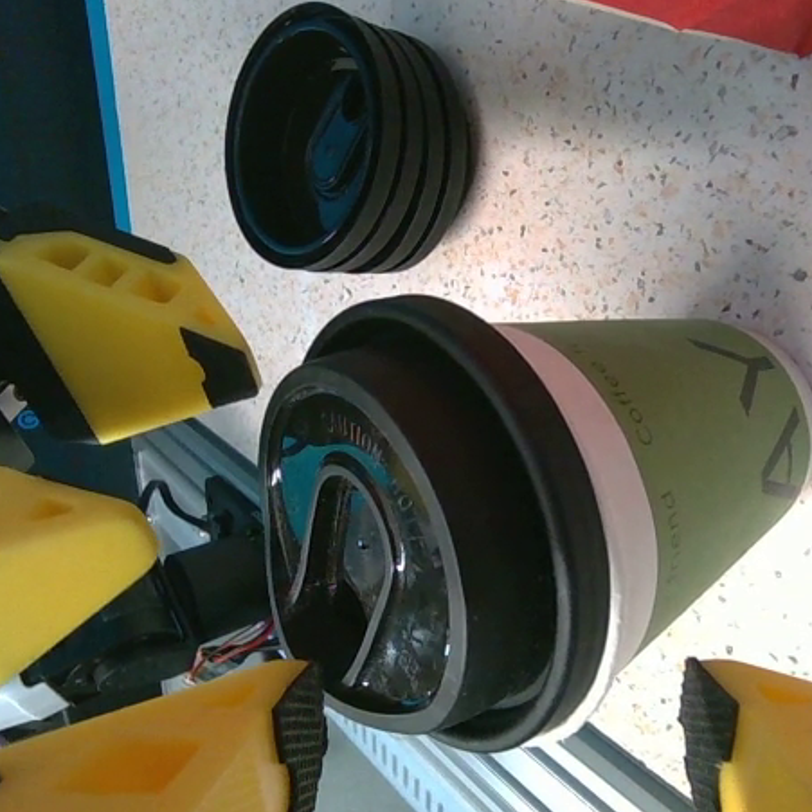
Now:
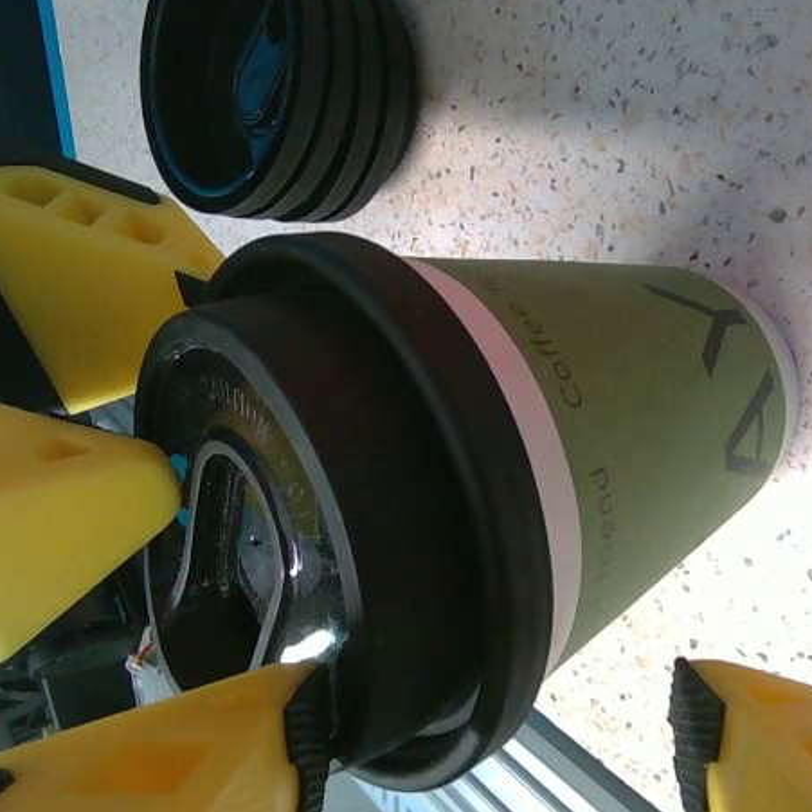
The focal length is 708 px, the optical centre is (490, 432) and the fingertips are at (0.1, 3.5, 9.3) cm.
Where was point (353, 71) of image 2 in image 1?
[421, 146]
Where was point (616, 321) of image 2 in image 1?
[675, 373]
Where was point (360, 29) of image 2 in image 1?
[428, 110]
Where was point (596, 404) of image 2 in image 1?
[663, 441]
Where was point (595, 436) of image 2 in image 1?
[663, 466]
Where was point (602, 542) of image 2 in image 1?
[671, 551]
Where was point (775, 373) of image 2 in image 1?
[799, 409]
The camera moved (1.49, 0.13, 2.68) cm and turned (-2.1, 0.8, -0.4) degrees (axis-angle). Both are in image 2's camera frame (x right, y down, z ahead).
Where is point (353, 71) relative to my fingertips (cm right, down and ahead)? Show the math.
Same point in image 1: (421, 146)
Lens distortion: small
With the camera's turn undone = (421, 146) rotated by (2.1, -0.8, 0.4) degrees = (412, 114)
Disparity in x = 412 − 353 = 59 px
Pixels from centre = 412 − 490 = -78 px
Depth = (focal length × move right − pixels from centre × move ahead) / disparity = (708 × 1.49 − (-78) × 2.68) / 59 = (1054.92 − (-209.04)) / 59 = 1263.96 / 59 = 21.4 cm
Right of the camera = (x − centre x) × depth / focal length = (353 − 490) × 21.4 / 708 = -4.1 cm
Down from the camera = (y − centre y) × depth / focal length = (71 − 432) × 21.4 / 708 = -10.9 cm
Offset = (right, down, depth) − fingertips = (-4.1, -10.9, 21.4) − (0.1, 3.5, 9.3) = (-4.2, -14.4, 12.1) cm
Would the fingertips close on that exact spot? no
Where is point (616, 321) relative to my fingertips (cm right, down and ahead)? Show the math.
Same point in image 1: (675, 373)
Lens distortion: small
With the camera's turn undone = (675, 373) rotated by (2.1, -0.8, 0.4) degrees = (666, 348)
Disparity in x = 666 − 616 = 50 px
Pixels from centre = 666 − 490 = 176 px
Depth = (focal length × move right − pixels from centre × move ahead) / disparity = (708 × 1.49 − 176 × 2.68) / 50 = (1054.92 − 471.68) / 50 = 583.24 / 50 = 11.7 cm
Right of the camera = (x − centre x) × depth / focal length = (616 − 490) × 11.7 / 708 = 2.1 cm
Down from the camera = (y − centre y) × depth / focal length = (321 − 432) × 11.7 / 708 = -1.8 cm
Offset = (right, down, depth) − fingertips = (2.1, -1.8, 11.7) − (0.1, 3.5, 9.3) = (2.0, -5.3, 2.4) cm
Would the fingertips close on that exact spot? no
